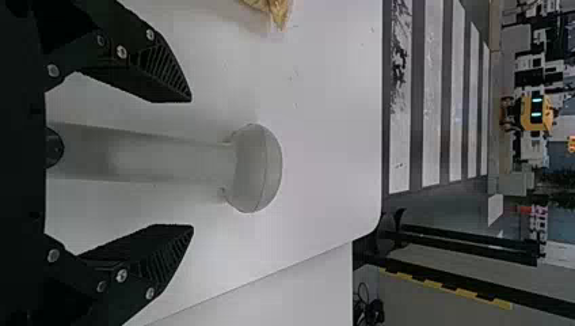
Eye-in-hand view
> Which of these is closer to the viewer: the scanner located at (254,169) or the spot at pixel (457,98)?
the scanner located at (254,169)
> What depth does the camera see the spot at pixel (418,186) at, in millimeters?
2706 millimeters
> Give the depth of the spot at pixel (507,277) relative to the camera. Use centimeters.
179.9 centimeters
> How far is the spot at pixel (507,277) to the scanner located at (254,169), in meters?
2.213 meters
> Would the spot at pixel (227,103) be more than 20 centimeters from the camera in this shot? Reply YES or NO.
YES
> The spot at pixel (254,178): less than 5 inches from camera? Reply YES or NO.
NO
